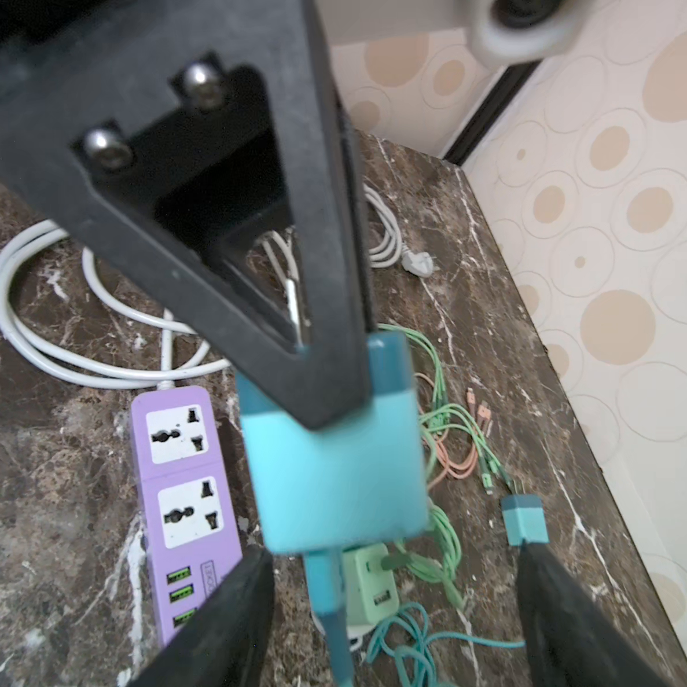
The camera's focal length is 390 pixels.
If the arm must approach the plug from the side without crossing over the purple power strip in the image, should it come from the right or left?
Right
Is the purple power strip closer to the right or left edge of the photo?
Left
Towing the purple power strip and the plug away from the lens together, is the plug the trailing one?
Yes
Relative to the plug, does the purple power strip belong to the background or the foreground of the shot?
The background
